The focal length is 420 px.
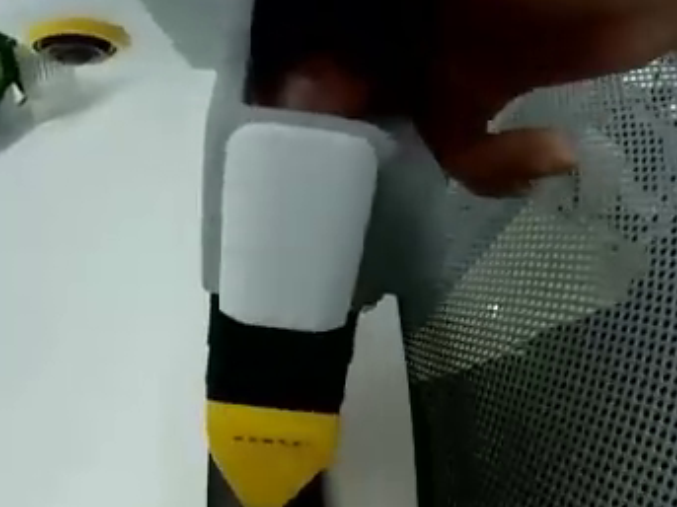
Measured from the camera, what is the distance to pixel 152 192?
0.951 ft

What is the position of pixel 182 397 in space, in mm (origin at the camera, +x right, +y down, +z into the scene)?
(-63, 58, 153)

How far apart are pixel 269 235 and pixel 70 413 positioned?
0.142 metres

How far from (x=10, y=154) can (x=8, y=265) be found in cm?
26.6

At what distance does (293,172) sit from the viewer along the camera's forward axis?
0.060 metres

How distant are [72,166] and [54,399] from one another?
0.899 feet

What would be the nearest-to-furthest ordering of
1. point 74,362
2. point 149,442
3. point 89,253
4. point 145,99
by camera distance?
point 149,442
point 74,362
point 89,253
point 145,99

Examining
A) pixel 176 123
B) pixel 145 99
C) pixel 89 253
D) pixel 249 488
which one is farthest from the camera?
pixel 145 99

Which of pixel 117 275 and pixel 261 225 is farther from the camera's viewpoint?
pixel 117 275

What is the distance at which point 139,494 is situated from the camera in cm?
11.7

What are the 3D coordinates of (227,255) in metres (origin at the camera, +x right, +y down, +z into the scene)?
(-0.017, 0.000, 0.065)

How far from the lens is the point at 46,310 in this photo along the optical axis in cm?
18.3

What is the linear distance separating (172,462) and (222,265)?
105mm

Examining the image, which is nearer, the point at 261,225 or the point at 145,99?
the point at 261,225

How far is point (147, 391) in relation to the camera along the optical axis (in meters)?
0.153

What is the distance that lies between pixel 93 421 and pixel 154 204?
175 millimetres

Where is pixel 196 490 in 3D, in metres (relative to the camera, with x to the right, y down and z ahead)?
(-0.049, 0.082, 0.123)

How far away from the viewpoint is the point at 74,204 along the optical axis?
0.274 meters

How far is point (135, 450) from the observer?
0.131 m

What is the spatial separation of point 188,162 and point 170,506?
28.4 centimetres

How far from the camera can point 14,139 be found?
16.50 inches

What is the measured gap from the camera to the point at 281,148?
5.8 centimetres
